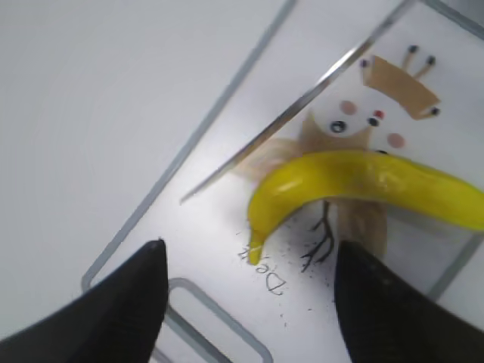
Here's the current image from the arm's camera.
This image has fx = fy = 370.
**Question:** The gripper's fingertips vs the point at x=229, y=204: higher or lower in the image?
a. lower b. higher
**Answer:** a.

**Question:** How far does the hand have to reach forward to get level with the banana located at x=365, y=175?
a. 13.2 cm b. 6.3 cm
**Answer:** a.

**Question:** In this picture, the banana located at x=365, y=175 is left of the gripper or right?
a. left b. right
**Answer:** b.

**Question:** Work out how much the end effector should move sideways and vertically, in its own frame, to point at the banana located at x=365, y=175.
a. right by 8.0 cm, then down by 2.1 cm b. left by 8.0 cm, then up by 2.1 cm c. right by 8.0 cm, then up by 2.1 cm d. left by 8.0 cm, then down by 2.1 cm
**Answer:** a.

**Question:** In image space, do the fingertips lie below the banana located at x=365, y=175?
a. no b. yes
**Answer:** b.

